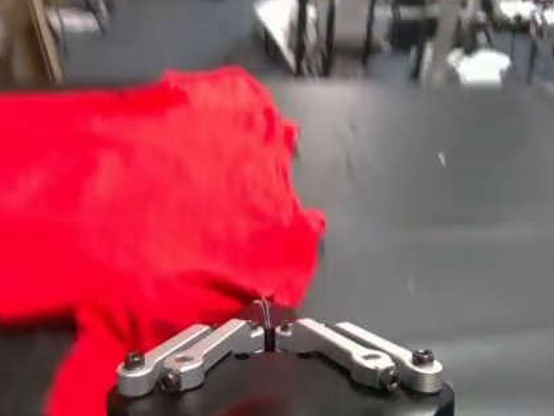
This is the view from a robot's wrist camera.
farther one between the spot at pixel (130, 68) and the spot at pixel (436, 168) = spot at pixel (130, 68)
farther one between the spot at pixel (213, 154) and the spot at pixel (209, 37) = spot at pixel (209, 37)
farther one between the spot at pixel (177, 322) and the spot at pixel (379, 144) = spot at pixel (379, 144)
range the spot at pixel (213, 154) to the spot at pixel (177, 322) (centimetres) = 24.3
